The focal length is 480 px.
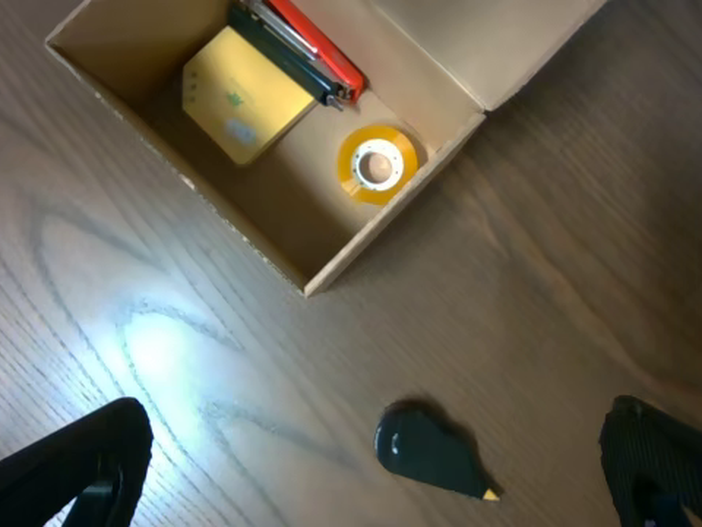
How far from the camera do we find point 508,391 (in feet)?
1.098

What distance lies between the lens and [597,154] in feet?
1.118

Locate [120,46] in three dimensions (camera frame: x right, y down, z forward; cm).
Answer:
(-13.7, -12.9, 28.4)

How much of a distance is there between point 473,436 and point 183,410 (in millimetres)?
205

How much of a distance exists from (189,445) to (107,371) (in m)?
0.078

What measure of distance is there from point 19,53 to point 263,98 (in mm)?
186

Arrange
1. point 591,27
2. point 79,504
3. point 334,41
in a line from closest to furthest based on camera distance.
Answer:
point 79,504
point 334,41
point 591,27

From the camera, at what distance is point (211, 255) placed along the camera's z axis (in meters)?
0.342

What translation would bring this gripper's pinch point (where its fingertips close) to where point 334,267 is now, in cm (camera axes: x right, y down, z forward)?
(-1.1, -3.3, 14.1)

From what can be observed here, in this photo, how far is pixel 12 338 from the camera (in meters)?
0.343

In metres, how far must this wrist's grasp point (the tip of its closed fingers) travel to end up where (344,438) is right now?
0.256

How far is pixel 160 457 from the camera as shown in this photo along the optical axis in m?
0.337

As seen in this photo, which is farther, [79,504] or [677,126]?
[677,126]

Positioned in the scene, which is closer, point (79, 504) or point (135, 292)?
point (79, 504)

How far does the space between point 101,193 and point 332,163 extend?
16.8 centimetres

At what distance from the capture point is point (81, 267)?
0.344 metres

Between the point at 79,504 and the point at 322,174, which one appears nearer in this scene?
the point at 79,504

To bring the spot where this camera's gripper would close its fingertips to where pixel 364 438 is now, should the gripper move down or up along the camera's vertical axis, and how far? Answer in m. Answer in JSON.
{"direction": "down", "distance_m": 0.089}

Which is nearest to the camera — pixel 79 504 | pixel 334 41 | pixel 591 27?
pixel 79 504

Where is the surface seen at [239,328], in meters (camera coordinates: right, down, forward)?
(-0.079, 0.046, 0.340)

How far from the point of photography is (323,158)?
1.111 feet

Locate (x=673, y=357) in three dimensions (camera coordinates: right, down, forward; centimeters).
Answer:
(23.4, 6.9, 33.4)

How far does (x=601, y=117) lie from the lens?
342mm

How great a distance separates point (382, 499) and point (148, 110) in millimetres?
322

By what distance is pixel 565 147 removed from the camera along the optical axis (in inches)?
13.44

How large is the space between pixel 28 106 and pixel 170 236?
141 mm

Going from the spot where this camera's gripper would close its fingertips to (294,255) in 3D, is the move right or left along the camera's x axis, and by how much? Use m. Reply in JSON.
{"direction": "left", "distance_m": 0.043}
